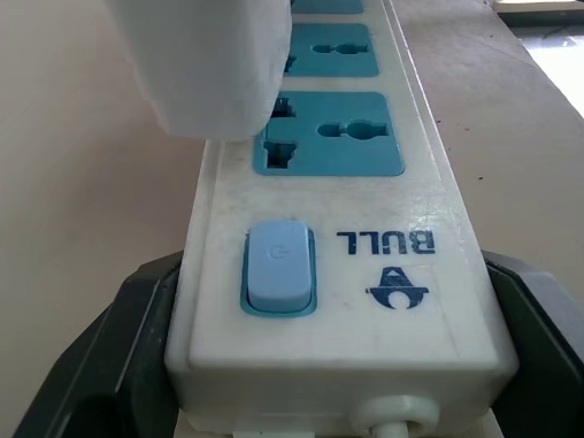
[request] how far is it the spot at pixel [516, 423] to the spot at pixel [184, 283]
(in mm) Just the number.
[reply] 61
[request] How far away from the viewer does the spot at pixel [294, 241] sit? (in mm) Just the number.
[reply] 80
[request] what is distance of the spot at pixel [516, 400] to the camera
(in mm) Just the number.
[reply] 74
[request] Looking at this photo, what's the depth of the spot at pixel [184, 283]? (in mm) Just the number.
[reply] 79
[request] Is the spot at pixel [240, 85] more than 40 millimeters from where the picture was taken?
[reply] Yes
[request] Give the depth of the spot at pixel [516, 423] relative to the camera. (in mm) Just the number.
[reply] 74
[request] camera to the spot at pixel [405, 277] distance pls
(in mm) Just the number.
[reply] 79
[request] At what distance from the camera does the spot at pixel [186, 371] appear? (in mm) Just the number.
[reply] 70
